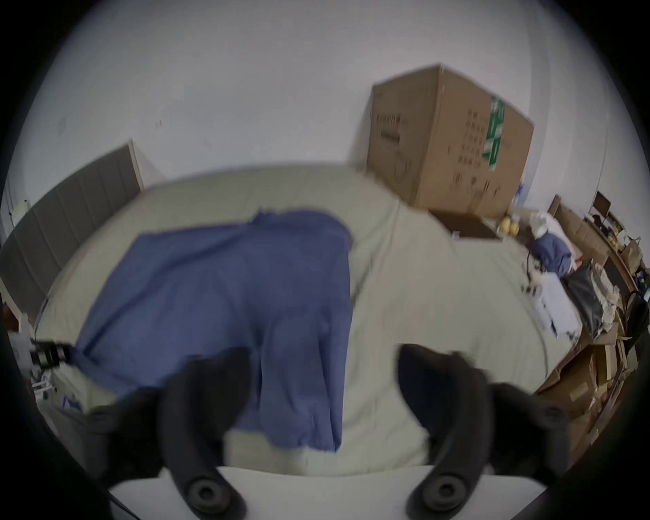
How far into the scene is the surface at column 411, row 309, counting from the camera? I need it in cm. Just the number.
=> 29.3
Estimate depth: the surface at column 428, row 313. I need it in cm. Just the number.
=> 28.7
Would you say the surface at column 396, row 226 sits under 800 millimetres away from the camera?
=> Yep
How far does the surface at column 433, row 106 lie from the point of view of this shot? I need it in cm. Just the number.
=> 38.2
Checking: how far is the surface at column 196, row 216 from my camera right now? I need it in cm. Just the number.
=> 47.5
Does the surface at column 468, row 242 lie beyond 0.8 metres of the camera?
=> Nope
